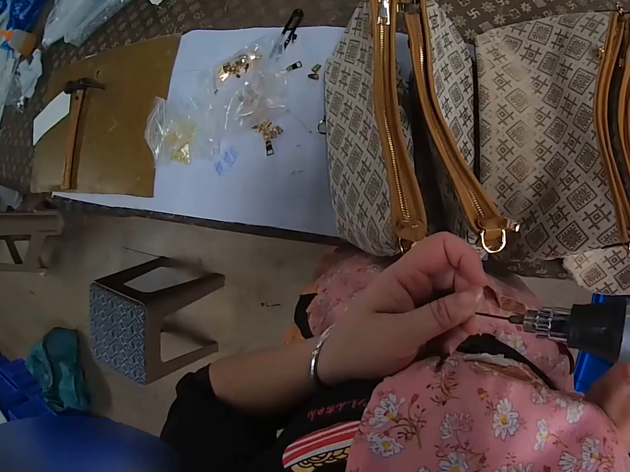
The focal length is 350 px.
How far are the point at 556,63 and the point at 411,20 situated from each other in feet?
0.67

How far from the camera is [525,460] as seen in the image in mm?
149

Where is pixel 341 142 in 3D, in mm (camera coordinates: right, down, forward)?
(31, -119, 443)

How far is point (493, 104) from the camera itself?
0.38m

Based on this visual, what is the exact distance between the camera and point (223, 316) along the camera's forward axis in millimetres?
1376

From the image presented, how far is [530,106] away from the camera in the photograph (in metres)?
0.38

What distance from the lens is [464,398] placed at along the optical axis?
0.546 ft

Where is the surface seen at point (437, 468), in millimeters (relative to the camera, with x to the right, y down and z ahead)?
(55, 120, 144)

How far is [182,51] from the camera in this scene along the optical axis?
0.57 metres

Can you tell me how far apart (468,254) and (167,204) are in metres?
0.53

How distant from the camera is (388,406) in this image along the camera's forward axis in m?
0.17

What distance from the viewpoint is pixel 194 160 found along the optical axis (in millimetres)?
563

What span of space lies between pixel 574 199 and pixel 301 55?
0.46 m

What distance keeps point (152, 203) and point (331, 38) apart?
420 mm

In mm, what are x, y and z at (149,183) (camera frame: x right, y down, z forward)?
(-305, -92, 587)

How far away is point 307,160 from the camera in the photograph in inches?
20.72
